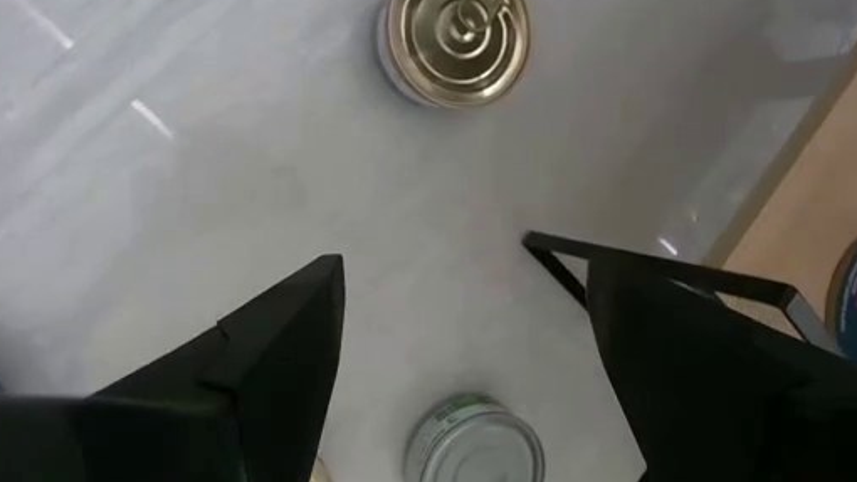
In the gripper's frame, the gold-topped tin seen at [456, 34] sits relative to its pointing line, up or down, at 3 centimeters up.
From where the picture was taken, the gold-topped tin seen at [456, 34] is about 30 centimeters away.
